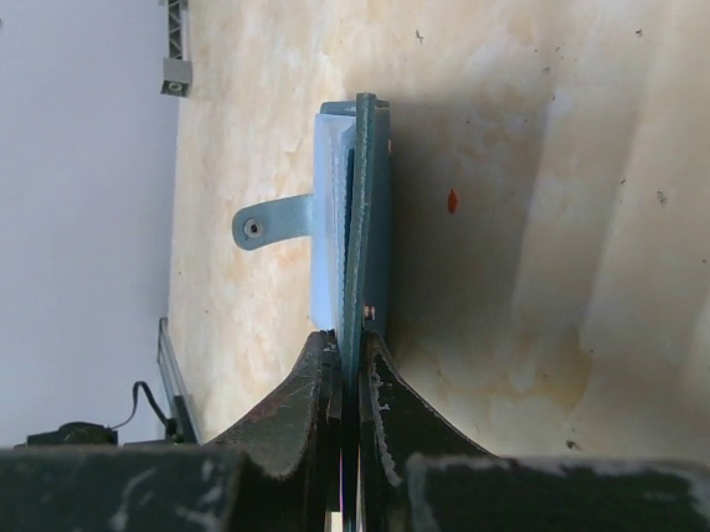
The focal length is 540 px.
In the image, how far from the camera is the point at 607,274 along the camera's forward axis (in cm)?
12.0

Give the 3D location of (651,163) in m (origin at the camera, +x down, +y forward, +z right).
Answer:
(-0.022, 0.110, 0.062)

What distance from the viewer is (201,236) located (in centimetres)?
55.5

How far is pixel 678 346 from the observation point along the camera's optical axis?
10.5 cm

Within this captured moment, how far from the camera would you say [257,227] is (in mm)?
210

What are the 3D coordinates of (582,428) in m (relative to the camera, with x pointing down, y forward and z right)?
(0.039, 0.125, 0.054)

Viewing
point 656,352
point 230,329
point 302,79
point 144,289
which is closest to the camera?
point 656,352

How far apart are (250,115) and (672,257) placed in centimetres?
33.5

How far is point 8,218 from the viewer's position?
0.705m

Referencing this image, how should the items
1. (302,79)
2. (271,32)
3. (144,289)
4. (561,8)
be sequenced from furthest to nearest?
1. (144,289)
2. (271,32)
3. (302,79)
4. (561,8)

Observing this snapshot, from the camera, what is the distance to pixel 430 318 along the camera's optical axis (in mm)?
182

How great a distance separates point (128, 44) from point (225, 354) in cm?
47.3

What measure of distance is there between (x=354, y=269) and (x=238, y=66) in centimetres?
36.1

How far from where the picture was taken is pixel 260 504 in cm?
4.1

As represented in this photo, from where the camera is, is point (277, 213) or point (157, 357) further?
point (157, 357)

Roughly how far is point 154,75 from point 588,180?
2.360 ft

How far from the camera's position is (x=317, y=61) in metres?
0.277

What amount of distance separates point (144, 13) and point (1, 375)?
1.764 ft

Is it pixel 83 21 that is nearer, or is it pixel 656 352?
pixel 656 352

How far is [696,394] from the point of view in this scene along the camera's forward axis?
101mm

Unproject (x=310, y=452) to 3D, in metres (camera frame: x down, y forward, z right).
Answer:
(0.025, 0.071, -0.006)

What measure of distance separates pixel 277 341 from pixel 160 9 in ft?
1.864

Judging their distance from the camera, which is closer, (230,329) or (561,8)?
(561,8)
